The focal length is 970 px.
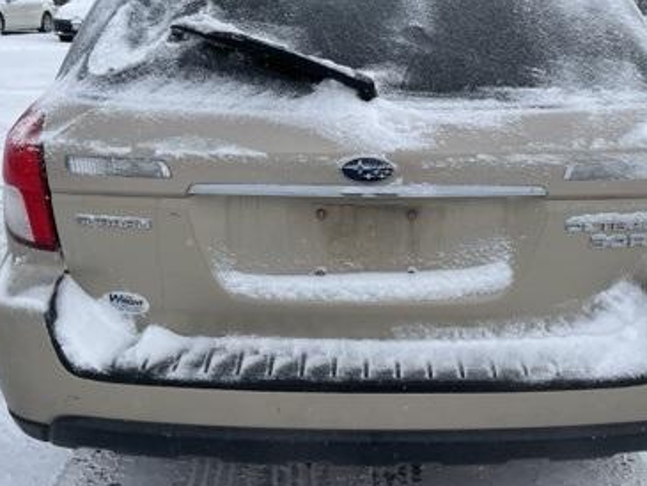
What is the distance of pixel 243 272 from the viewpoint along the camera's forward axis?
2.40 metres

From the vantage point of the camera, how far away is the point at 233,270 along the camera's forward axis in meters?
2.40

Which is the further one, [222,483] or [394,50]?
[222,483]

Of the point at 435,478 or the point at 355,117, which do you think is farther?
the point at 435,478

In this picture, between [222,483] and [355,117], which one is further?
[222,483]

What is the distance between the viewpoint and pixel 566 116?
7.87 feet

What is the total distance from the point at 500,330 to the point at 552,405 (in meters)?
0.22

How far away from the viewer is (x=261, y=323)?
94.5 inches

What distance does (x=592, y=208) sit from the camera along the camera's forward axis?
2.37 metres

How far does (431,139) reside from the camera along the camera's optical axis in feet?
7.65

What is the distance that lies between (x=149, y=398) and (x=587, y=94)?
1.34m

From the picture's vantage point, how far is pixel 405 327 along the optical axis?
7.86 feet

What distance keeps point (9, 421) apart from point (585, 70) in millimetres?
2459

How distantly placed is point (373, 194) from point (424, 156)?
6.0 inches

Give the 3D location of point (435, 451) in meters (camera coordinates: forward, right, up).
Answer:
(2.36, 0.27, -0.51)

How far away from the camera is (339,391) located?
2.32m

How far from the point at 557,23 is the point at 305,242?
37.0 inches

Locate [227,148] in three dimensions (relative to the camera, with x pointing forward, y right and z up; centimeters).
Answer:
(235, -23, 23)

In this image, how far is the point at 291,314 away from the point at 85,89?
2.70ft

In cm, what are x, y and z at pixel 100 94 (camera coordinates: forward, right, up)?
(254, -58, 39)

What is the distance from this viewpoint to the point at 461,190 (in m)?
2.33
